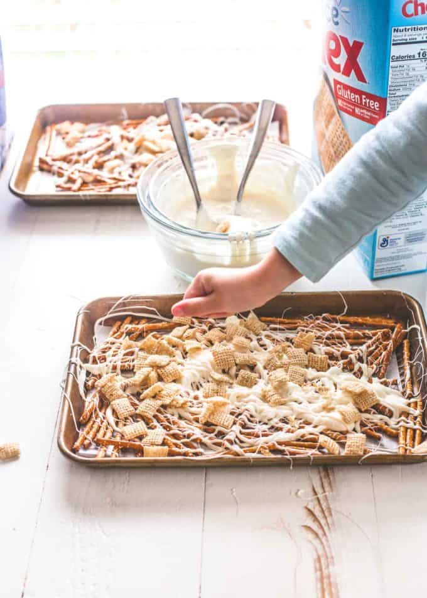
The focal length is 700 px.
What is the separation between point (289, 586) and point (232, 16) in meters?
1.27

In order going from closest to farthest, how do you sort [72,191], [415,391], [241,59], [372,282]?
[415,391]
[372,282]
[72,191]
[241,59]

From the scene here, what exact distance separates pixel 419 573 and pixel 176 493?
0.78 ft

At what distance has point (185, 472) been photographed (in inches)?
28.0

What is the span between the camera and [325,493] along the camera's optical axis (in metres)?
0.69

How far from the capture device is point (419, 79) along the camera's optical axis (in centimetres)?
79

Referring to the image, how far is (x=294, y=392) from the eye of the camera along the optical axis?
2.50 ft

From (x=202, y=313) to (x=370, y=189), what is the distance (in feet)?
0.70

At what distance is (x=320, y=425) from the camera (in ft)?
2.38

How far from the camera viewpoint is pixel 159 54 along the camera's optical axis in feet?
5.20

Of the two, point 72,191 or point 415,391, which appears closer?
point 415,391

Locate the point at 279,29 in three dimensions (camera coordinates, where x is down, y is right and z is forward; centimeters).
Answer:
(-61, 15, 159)

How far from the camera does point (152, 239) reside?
1.06 meters

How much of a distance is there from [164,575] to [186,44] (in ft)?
4.14

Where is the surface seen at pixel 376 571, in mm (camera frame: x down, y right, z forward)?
(245, 146, 629)

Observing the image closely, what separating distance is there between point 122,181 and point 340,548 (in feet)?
2.32

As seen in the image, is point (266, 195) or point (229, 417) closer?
point (229, 417)

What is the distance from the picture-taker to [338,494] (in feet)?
2.26

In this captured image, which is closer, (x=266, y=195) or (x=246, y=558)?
(x=246, y=558)

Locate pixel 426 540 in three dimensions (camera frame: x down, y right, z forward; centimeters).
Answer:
(23, 20, 65)

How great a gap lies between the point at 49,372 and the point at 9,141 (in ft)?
1.94

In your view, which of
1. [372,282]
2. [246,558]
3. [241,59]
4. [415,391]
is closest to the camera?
[246,558]

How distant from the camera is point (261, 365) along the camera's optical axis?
2.62ft
